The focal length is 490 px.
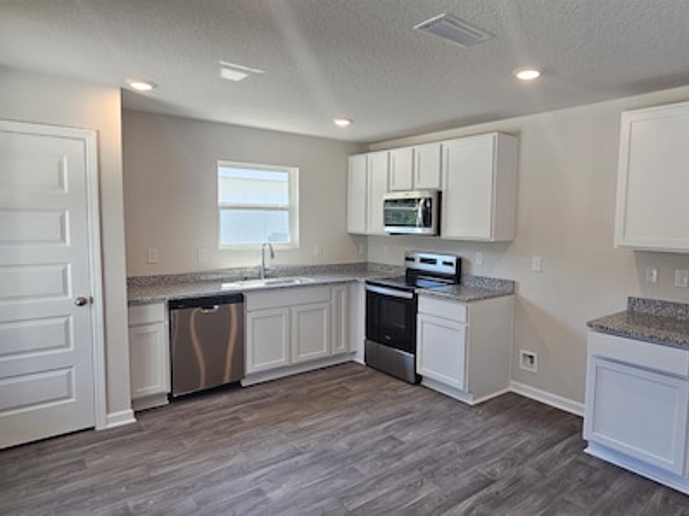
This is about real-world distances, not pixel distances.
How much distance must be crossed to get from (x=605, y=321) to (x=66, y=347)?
11.1 feet

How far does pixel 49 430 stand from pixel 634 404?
3589 millimetres

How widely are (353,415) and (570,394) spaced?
1.66 metres

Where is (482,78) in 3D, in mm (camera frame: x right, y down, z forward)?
(810, -1046, 2806)

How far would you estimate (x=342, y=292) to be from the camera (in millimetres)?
4803

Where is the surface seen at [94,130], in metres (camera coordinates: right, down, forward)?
(-1.57, -0.81, 3.27)

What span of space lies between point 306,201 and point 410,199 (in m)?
1.22

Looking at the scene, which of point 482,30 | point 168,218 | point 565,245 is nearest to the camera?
point 482,30

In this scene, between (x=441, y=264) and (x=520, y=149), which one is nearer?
(x=520, y=149)

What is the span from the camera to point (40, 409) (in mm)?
3269

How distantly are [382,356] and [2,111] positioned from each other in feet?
10.8

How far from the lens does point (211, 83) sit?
3.14 m

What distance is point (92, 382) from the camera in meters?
3.41

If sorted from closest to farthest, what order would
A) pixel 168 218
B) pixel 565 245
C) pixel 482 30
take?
pixel 482 30, pixel 565 245, pixel 168 218

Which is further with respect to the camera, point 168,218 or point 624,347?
point 168,218

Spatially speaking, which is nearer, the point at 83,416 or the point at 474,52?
the point at 474,52

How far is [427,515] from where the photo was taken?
7.94 ft

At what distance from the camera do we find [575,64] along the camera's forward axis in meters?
2.49

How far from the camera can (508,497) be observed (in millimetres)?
2533

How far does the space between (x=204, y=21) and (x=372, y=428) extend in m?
2.65

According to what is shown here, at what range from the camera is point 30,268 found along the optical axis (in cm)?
314

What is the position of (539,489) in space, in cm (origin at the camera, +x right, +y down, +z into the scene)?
(107, 126, 260)

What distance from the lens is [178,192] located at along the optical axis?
436cm
